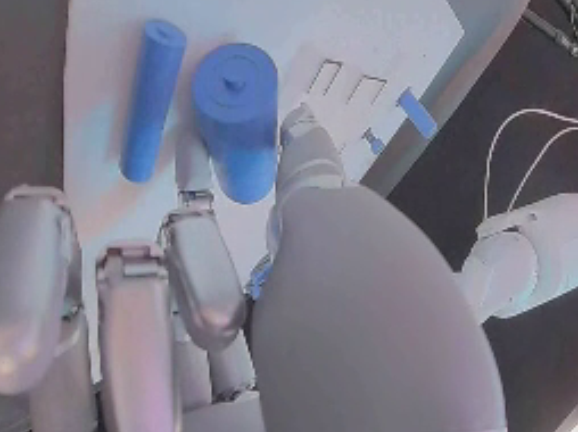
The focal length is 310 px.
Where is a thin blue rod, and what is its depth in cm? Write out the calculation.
Position in the image: (151, 96)
Opposite edges: (139, 183), (166, 24)
Size in the image = sqrt((166 - 139)^2 + (183 - 24)^2) = 161 px
Actual size ≈ 5.0 cm
Depth = focal length * actual size / size in the image = 310 * 5.0 / 161 = 9.6 cm
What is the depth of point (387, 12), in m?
0.165
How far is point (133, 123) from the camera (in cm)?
9.8
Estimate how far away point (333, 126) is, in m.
0.189
